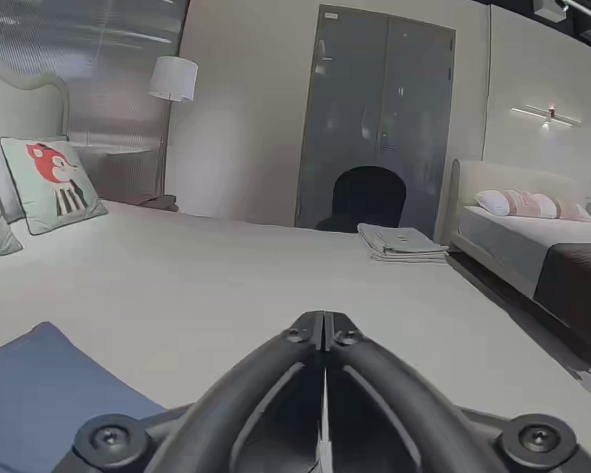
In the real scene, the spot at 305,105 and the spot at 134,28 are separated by 1.7 meters, point to point.
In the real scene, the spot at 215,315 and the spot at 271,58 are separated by 2.7 meters, point to point.
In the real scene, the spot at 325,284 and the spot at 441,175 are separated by 2.5 meters, point to point.
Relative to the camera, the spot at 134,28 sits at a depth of 1.8 meters.
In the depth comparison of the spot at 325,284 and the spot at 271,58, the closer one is the spot at 325,284.
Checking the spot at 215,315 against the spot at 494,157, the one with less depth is the spot at 215,315.
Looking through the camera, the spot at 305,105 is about 2.7 meters away.
